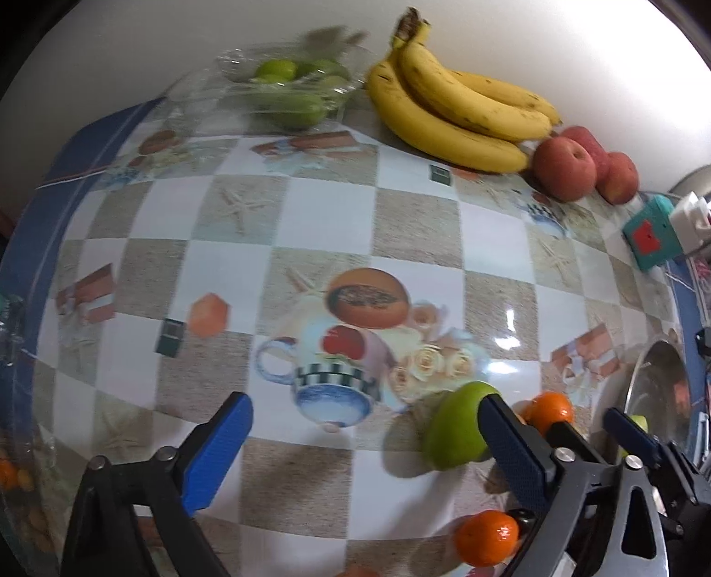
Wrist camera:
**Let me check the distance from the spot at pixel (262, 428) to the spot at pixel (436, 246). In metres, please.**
Just about 0.165 m.

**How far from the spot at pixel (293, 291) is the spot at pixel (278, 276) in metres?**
~0.014 m

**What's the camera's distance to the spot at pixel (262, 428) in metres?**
0.142 m or so.

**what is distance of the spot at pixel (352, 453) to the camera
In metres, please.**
About 0.141 m.

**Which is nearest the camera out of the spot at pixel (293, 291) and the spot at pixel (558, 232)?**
Closer: the spot at pixel (293, 291)

